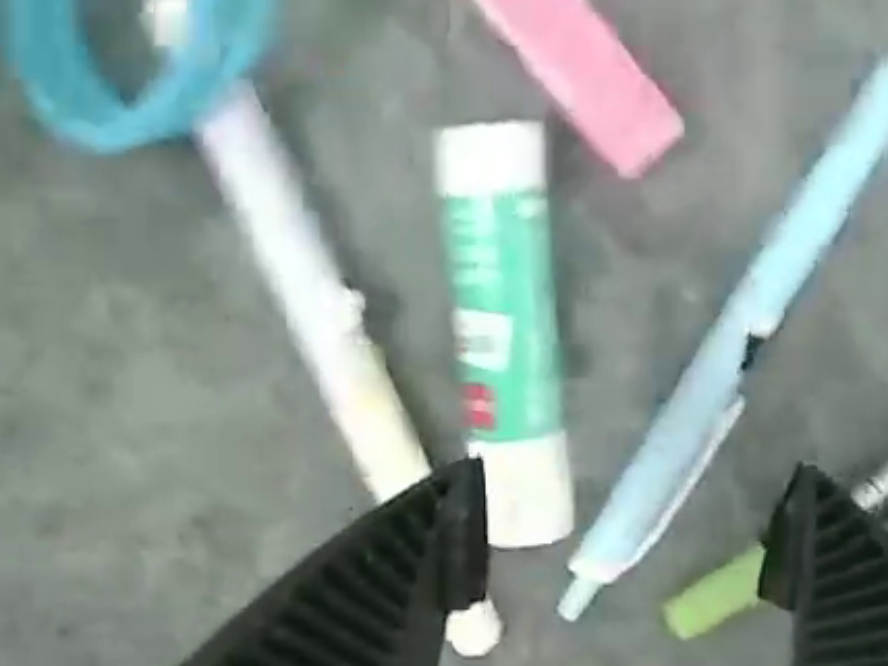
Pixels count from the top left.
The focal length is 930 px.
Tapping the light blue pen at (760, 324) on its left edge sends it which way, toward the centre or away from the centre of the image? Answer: Away from the centre.
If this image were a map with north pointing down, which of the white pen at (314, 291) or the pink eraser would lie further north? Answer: The white pen.
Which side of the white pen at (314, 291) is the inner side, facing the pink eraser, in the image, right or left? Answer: Right.
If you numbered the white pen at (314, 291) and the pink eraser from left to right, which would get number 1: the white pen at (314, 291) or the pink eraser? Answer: The white pen.
